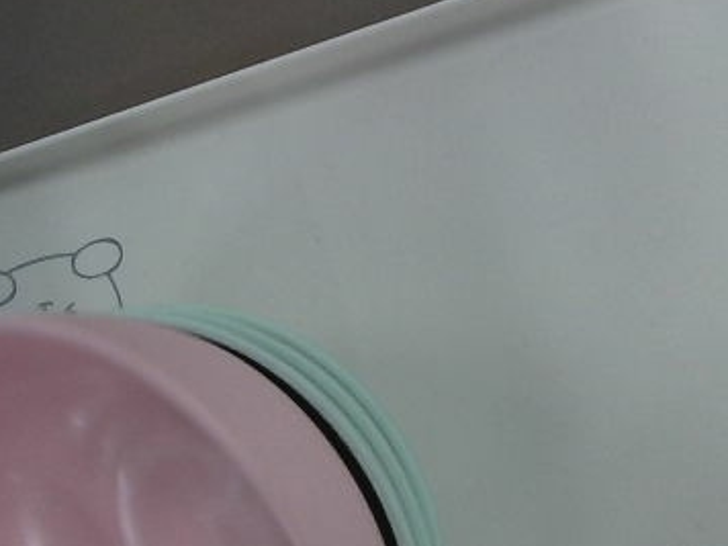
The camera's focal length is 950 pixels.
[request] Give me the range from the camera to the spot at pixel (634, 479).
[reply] Looks like 27.6 cm.
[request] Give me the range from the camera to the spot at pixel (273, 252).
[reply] Looks like 29.5 cm.
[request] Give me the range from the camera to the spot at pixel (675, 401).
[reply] Looks like 27.3 cm.
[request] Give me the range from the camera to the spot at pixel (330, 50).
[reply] Looks like 28.5 cm.
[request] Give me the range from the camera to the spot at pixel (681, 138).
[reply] Looks like 26.9 cm.
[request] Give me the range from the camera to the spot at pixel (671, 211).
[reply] Looks like 27.1 cm.
